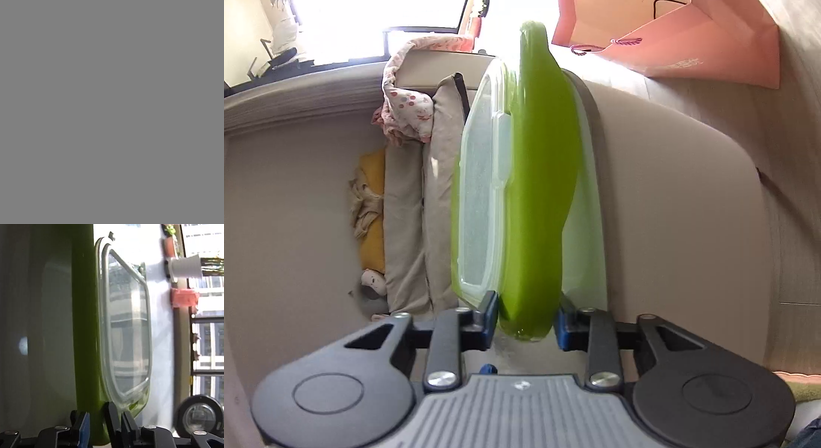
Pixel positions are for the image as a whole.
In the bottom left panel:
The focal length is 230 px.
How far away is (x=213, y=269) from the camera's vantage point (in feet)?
7.725

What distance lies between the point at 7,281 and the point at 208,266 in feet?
8.667

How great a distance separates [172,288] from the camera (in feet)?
8.955

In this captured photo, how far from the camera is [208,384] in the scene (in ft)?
8.695

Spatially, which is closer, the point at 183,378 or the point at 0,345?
the point at 0,345

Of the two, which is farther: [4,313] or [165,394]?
[165,394]

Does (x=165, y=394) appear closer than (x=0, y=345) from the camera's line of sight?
No

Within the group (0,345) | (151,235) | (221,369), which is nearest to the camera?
(0,345)

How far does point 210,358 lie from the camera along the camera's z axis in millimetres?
2662

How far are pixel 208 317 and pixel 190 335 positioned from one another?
32.4 cm

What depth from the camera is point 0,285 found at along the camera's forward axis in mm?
135

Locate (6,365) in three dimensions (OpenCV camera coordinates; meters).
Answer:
(-0.068, 0.018, 0.137)

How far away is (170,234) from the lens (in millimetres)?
2555

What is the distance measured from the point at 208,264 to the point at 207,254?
135 mm

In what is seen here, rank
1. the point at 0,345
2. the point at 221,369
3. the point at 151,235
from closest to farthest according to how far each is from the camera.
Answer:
1. the point at 0,345
2. the point at 151,235
3. the point at 221,369

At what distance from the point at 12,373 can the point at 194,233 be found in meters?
2.915

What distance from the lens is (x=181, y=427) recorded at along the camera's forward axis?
1959 millimetres

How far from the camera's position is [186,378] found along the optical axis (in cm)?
258.6

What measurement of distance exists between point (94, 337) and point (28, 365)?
5.3 centimetres

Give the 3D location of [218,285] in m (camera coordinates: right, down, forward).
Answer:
(1.271, -0.627, 2.507)

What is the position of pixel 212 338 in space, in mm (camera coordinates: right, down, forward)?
(1243, 8, 2673)

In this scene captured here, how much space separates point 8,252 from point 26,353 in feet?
0.241

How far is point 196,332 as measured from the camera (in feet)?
9.020
